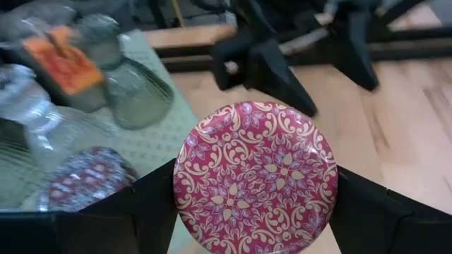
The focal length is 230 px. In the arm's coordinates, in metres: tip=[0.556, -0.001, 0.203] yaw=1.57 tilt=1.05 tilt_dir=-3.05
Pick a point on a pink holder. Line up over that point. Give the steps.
Pink holder: at (256, 178)
Going straight down, the gripper lands at: (249, 169)
Gap right in the picture ~ 0.003 m
Gap up in the picture ~ -0.015 m
Picture right, in the arm's axes = (cos(yaw), sin(yaw)) = (cos(1.57), sin(1.57)) = (0.001, 1.000)
Picture up, in the arm's axes = (-sin(yaw), cos(yaw)) = (-1.000, 0.001)
Move = gap right * picture right + gap up * picture up = 0.003 * (0.001, 1.000) + (-0.015) * (-1.000, 0.001) = (0.015, 0.003) m
New position = tip + move = (0.556, -0.001) + (0.015, 0.003) = (0.571, 0.002) m
Length of the move = sqrt(0.015**2 + 0.003**2) = 0.015 m
Already lined up (within 0.02 m)? 0.015 < 0.02, so yes
